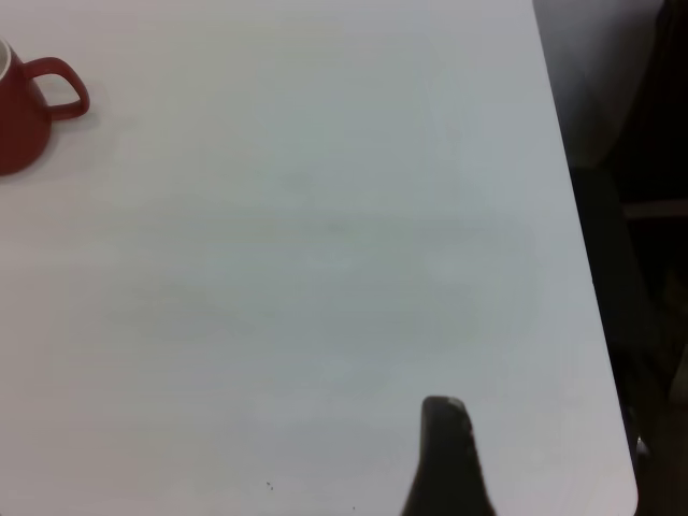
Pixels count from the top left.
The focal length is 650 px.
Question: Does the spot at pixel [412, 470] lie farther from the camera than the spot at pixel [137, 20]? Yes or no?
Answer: no

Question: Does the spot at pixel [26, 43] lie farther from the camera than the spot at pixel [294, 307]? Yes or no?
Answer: yes

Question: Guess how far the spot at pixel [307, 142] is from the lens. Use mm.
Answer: 568 mm

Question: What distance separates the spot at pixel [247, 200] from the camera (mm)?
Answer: 538 mm

